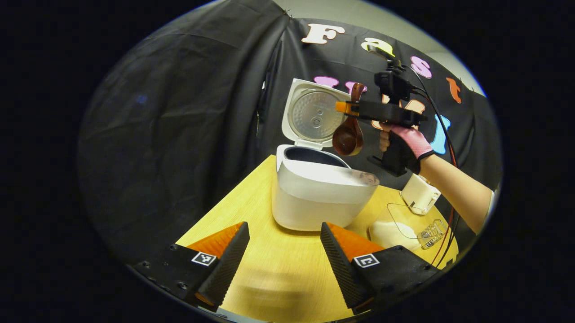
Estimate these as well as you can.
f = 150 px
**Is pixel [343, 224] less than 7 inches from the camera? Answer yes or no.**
no

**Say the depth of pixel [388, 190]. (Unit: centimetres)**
about 62.0 centimetres

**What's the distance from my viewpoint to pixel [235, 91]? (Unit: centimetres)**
about 55.0 centimetres

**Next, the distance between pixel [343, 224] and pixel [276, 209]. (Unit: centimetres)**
about 16.8 centimetres

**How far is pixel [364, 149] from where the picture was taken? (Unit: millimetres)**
about 725 millimetres

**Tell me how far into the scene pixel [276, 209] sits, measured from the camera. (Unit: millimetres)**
about 286 millimetres

